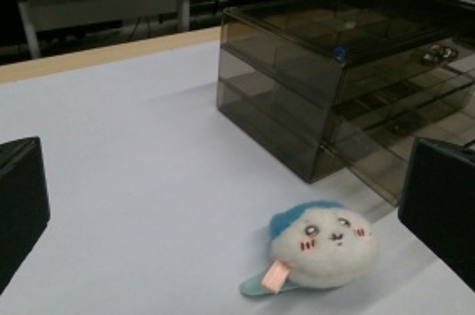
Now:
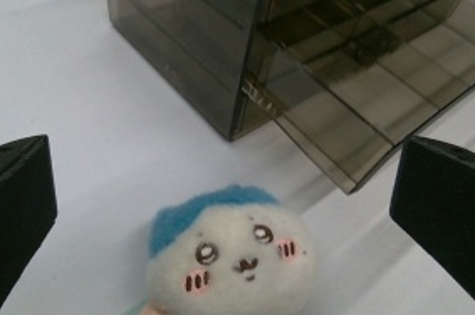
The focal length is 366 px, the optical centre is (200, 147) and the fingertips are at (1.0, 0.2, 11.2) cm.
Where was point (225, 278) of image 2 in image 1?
[324, 243]
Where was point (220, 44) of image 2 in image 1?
[304, 119]
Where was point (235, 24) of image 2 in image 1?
[317, 106]
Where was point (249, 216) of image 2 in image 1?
[334, 213]
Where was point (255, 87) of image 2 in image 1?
[329, 146]
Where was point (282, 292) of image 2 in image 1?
[359, 253]
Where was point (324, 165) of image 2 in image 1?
[386, 195]
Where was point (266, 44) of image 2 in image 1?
[336, 118]
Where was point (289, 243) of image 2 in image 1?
[360, 229]
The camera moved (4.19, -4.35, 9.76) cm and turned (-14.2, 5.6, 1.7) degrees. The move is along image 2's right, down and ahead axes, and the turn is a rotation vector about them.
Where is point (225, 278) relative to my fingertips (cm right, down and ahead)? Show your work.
In image 1: (324, 243)
Lens distortion: small
With the camera's turn undone = (324, 243) rotated by (14.2, -5.6, -1.7) degrees = (283, 146)
Parallax in y = 146 - 278 = -132 px
Pixels from centre = 146 - 147 = -1 px
Depth = (focal length * move down - pixels from centre * move ahead) / parallax = (366 * (-4.35) - (-1) * 9.76) / (-132) = (-1592.1 - (-9.76)) / (-132) = -1582.34 / (-132) = 12.0 cm
Right of the camera = (x - centre x) * depth / focal length = (225 - 200) * 12.0 / 366 = 0.8 cm
Down from the camera = (y - centre y) * depth / focal length = (278 - 147) * 12.0 / 366 = 4.3 cm
From the fingertips = (right, down, depth) - fingertips = (0.8, 4.3, 12.0) - (1.0, 0.2, 11.2) = (-0.2, 4.1, 0.8) cm
Between the fingers? no
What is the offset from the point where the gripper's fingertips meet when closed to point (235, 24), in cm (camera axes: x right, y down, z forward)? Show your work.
In image 1: (317, 106)
Lens distortion: small
With the camera's turn undone = (317, 106) rotated by (14.2, -5.6, -1.7) degrees = (282, 9)
Parallax in x = 282 - 235 = 47 px
Pixels from centre = 282 - 200 = 82 px
Depth = (focal length * move right - pixels from centre * move ahead) / parallax = (366 * 4.19 - 82 * 9.76) / 47 = (1533.54 - 800.32) / 47 = 733.22 / 47 = 15.6 cm
Right of the camera = (x - centre x) * depth / focal length = (235 - 200) * 15.6 / 366 = 1.5 cm
Down from the camera = (y - centre y) * depth / focal length = (24 - 147) * 15.6 / 366 = -5.2 cm
From the fingertips = (right, down, depth) - fingertips = (1.5, -5.2, 15.6) - (1.0, 0.2, 11.2) = (0.5, -5.4, 4.4) cm
Between the fingers? no
